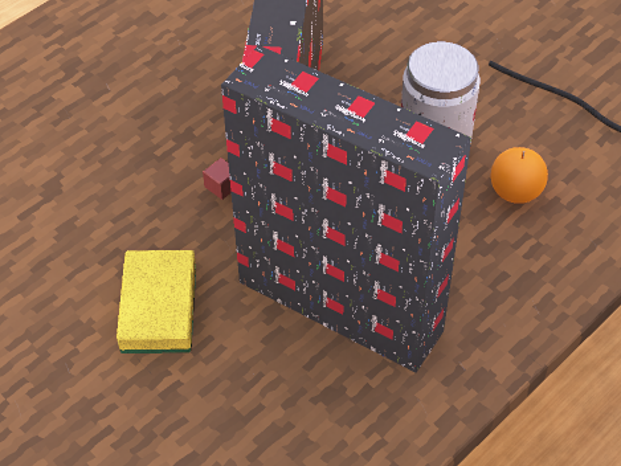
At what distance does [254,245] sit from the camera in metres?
1.174

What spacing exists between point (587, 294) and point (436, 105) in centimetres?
24.8

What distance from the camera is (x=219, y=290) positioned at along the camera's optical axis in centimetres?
123.9

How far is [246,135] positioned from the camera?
105.1cm

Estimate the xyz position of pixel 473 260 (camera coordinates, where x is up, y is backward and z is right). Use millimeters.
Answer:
(-28, -1260, 170)

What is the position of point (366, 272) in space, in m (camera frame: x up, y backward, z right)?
(-0.035, -1.098, 0.050)

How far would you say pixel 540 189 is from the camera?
1.280m

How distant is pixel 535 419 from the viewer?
1894 millimetres

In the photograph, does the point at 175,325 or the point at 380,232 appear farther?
the point at 175,325

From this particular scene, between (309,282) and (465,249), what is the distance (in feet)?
0.640

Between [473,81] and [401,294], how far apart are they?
0.276 meters

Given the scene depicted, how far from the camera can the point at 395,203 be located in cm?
100.1

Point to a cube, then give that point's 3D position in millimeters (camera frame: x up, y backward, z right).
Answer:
[217, 179], at (57, -1294, -99)

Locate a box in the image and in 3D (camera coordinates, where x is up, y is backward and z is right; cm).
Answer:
(343, 204), at (2.4, -104.3, 2.9)

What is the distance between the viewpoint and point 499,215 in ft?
4.254

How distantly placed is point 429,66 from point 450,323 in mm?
268

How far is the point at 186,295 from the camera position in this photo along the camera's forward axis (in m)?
1.201

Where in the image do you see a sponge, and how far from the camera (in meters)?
[156,302], 1.196 meters
